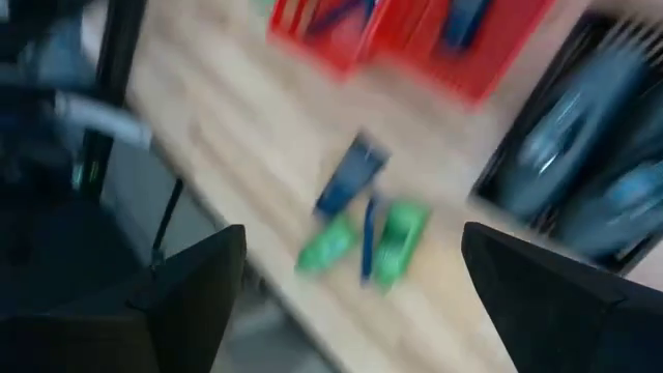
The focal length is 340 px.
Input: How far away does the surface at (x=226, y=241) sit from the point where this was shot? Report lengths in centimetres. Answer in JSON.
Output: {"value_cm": 9.1}
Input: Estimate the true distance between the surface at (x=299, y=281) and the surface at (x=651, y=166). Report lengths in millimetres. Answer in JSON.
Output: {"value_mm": 379}
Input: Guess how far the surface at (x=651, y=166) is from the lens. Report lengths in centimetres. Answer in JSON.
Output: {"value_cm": 19.5}
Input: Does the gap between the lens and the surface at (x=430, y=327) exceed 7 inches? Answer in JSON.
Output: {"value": true}
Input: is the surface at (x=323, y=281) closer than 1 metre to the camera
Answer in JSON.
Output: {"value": true}
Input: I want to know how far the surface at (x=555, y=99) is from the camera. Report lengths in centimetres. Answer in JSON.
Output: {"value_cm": 21.7}
